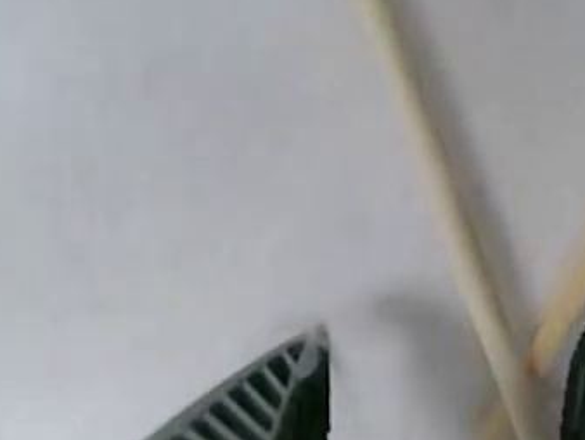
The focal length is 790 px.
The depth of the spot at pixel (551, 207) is 125 millimetres.
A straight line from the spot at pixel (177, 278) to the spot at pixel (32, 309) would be 27 millimetres long.
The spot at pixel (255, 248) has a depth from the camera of 132 millimetres.
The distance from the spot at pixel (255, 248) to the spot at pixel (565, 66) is 57 millimetres.
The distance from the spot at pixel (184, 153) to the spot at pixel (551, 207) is 59 millimetres.
